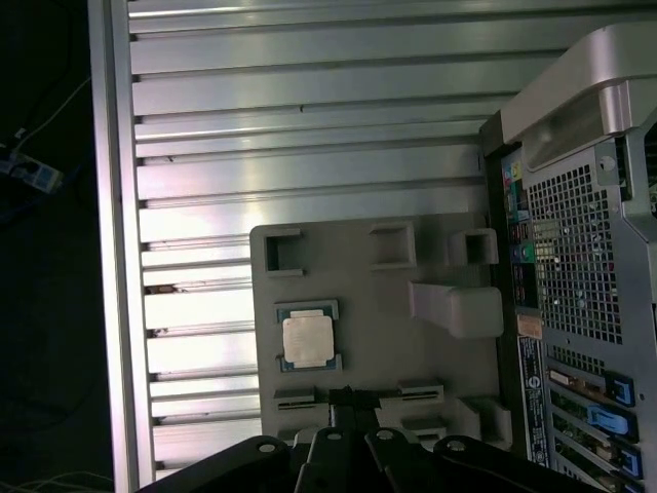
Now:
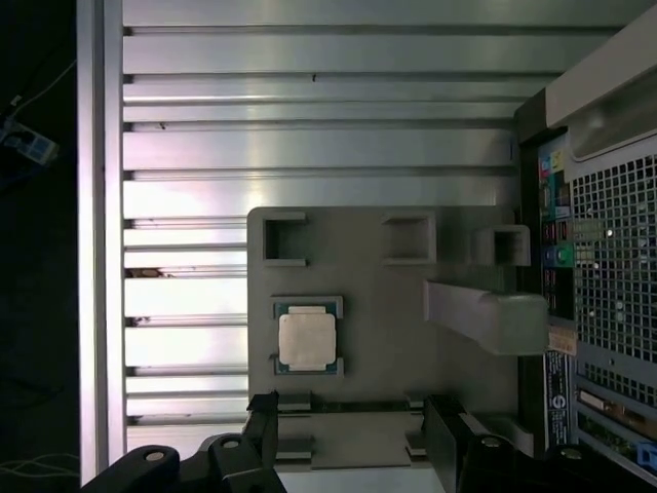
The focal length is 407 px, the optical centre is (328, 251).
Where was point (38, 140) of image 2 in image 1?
[43, 169]
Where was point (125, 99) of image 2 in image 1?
[137, 137]
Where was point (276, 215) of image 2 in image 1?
[275, 231]
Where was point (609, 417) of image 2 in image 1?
[573, 391]
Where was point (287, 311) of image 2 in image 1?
[289, 316]
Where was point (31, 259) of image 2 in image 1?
[41, 284]
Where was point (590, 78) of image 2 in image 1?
[532, 103]
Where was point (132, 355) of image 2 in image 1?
[154, 363]
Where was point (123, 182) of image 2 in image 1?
[139, 210]
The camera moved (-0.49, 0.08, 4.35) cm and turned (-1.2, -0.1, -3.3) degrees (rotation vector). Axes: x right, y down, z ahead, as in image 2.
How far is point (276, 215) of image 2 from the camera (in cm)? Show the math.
Same point in image 1: (275, 231)
Lens distortion: small
Corrected for the turn = (275, 231) rotated by (1.2, 0.1, 3.3) degrees = (277, 219)
Parallax in y = 219 − 215 = 4 px, too small to triangulate
Depth ≈ 28.7 cm
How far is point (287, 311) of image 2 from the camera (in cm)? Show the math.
Same point in image 1: (289, 316)
Lens distortion: small
Corrected for the turn = (289, 316) rotated by (1.2, 0.1, 3.3) degrees = (286, 305)
Parallax in y = 305 − 311 = -6 px, too small to triangulate
Depth ≈ 31.0 cm
